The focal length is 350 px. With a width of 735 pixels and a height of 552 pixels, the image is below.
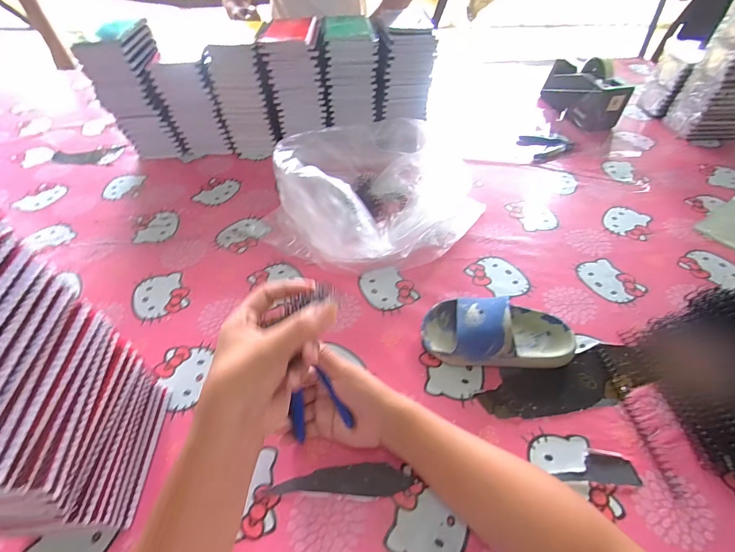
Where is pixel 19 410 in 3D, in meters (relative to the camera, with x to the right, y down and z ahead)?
(-0.221, 0.085, 0.223)

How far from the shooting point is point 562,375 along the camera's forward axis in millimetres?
414

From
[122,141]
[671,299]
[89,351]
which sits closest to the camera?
[89,351]

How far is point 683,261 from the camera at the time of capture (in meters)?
0.532

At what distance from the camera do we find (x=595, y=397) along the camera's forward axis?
0.391m

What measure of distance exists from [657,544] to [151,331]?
0.579 meters

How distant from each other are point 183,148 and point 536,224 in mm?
703

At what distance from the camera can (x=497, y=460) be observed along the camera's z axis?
0.297m

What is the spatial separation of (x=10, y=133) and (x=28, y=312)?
0.898 metres

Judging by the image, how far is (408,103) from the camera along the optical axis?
67.7 centimetres

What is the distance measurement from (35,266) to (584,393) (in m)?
0.512

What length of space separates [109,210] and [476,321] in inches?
25.65

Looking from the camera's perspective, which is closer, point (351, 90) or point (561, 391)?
point (561, 391)

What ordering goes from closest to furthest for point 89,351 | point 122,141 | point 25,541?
point 89,351
point 25,541
point 122,141

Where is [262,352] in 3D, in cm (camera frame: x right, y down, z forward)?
(-7.0, 5.1, 23.5)

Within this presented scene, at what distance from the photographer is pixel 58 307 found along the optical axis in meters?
0.259

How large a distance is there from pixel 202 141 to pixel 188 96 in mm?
94

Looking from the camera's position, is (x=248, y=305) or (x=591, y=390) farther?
(x=591, y=390)

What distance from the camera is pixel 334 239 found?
1.664ft

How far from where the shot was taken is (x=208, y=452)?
0.222 metres

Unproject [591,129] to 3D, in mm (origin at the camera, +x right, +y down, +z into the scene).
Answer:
(506, -330, 793)

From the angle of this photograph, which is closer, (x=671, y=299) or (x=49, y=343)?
(x=49, y=343)

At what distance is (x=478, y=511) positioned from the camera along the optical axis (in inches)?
11.99
